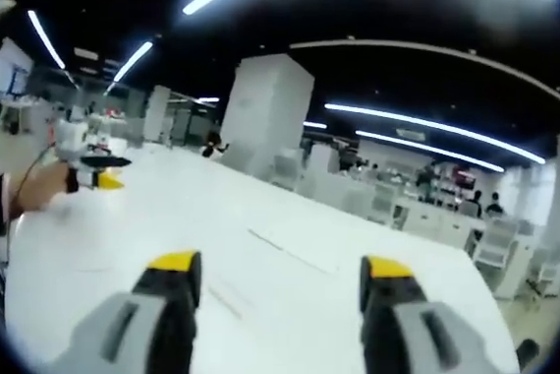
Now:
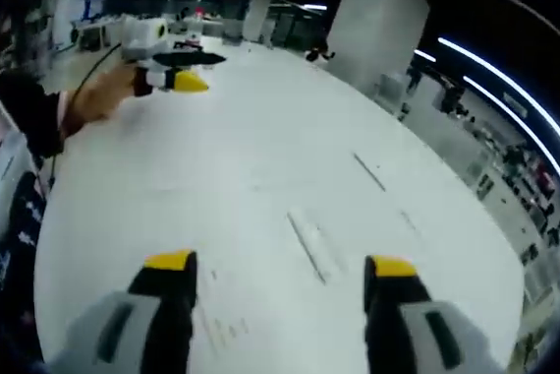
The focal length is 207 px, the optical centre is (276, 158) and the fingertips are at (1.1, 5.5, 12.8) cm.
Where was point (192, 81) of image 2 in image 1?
[110, 180]
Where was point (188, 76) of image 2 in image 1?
[107, 176]
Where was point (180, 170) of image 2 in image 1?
[113, 253]
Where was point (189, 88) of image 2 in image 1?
[109, 186]
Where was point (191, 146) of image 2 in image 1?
[117, 234]
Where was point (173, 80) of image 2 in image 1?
[97, 179]
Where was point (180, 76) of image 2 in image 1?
[102, 176]
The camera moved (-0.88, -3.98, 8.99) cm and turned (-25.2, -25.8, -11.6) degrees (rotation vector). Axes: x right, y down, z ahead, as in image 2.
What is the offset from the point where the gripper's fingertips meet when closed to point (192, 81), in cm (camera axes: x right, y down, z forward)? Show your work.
In image 1: (110, 180)
Lens distortion: too large to triangulate
Estimated depth: about 24.1 cm
Right of the camera: about -11.1 cm
Down from the camera: about -10.1 cm
From the fingertips = (right, down, depth) - fingertips = (-11.1, -10.1, 24.1) - (1.1, 5.5, 12.8) = (-12.2, -15.6, 11.3) cm
Between the fingers? no
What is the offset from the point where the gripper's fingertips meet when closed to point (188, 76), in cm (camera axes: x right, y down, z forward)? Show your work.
In image 1: (107, 176)
Lens distortion: too large to triangulate
Estimated depth: about 23.9 cm
Right of the camera: about -11.7 cm
Down from the camera: about -10.8 cm
From the fingertips = (right, down, depth) - fingertips = (-11.7, -10.8, 23.9) - (1.1, 5.5, 12.8) = (-12.8, -16.3, 11.1) cm
Between the fingers? no
